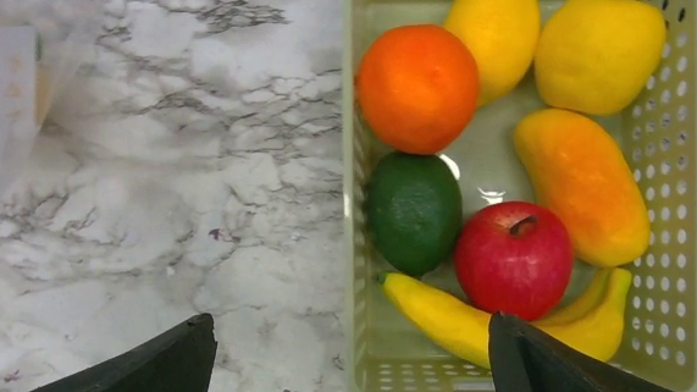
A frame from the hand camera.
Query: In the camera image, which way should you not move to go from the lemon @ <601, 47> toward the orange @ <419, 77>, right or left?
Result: right
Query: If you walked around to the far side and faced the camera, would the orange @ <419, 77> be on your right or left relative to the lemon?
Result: right
